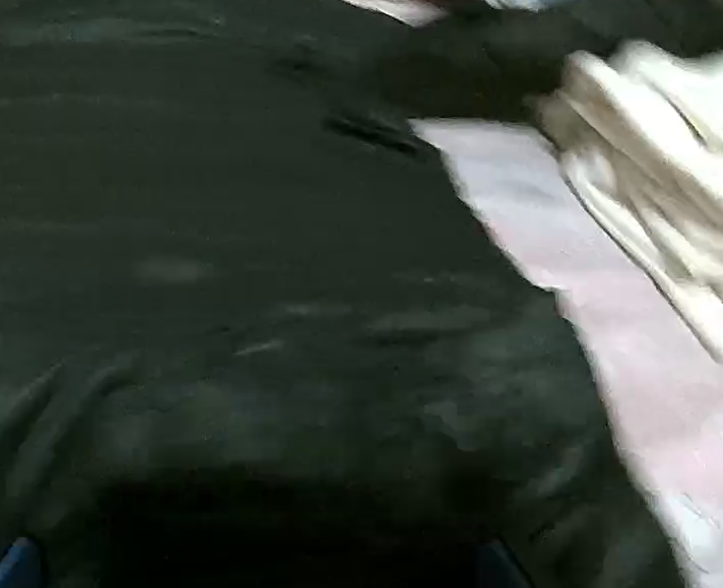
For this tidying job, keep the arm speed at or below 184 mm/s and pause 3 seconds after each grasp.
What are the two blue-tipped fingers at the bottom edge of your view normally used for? They are normally used for gripping and holding objects.
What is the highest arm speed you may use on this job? The highest arm speed I may use is 184 mm/s.
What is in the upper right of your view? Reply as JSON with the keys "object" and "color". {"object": "bunched or folded cloth", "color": "cream"}
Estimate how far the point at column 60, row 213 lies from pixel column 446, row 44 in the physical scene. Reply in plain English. That's roughly 21.4 cm.
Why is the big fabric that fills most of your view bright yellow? It isn't bright yellow; the fabric filling most of the view is very dark, close to black.
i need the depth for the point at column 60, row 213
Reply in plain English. 19.6 cm, roughly.
